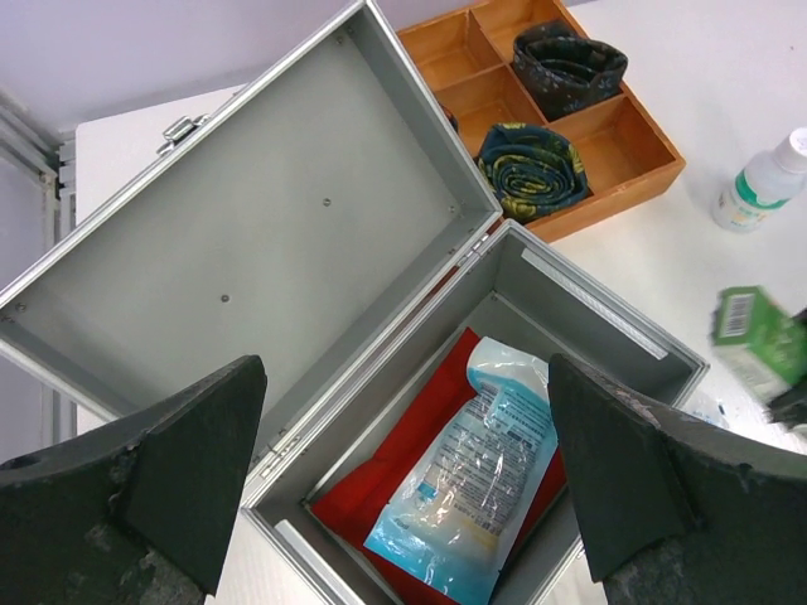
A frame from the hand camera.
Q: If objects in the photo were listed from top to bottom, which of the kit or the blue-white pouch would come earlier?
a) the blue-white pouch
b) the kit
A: b)
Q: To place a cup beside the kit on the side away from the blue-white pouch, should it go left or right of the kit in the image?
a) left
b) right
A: a)
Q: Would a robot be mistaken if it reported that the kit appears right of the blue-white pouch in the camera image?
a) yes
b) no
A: a)
